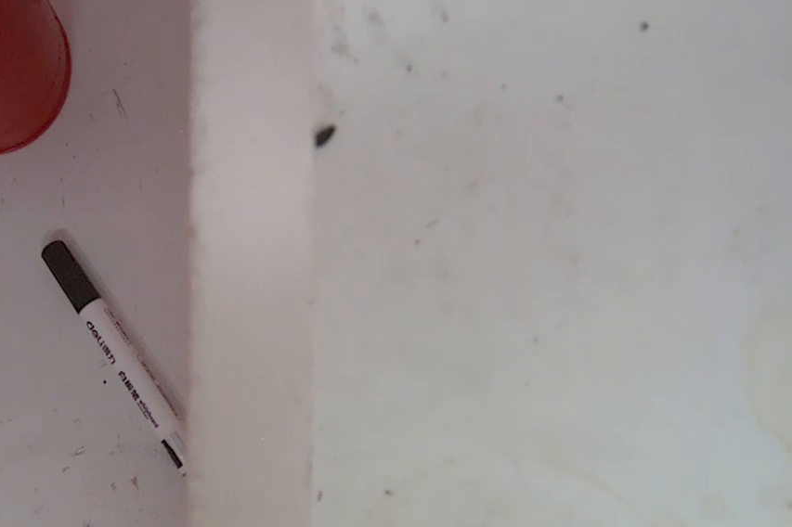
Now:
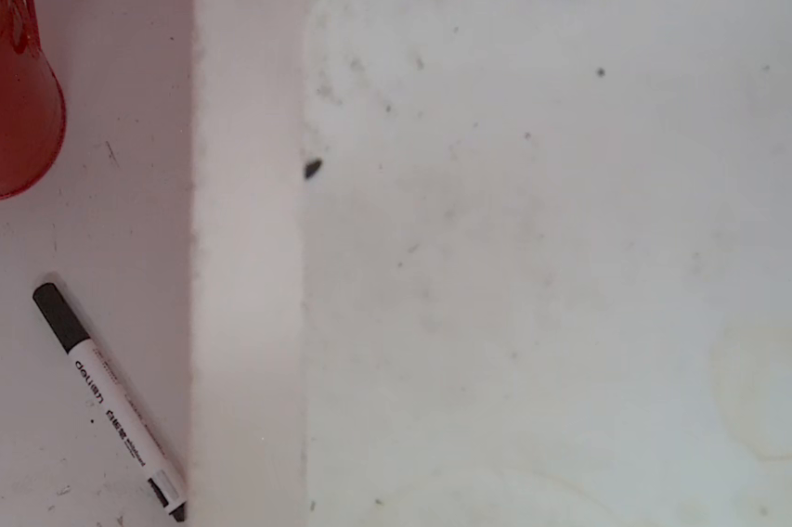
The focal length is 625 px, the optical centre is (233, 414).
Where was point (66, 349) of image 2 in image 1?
[76, 309]
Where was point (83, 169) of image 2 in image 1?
[89, 119]
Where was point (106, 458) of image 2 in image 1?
[119, 419]
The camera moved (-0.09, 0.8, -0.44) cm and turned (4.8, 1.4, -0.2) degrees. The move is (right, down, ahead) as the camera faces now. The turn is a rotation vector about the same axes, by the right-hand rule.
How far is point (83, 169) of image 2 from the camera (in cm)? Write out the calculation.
Match in image 1: (89, 119)
Lens distortion: small, but non-square pixels can throw off triangulation
Estimated depth ~ 35.4 cm
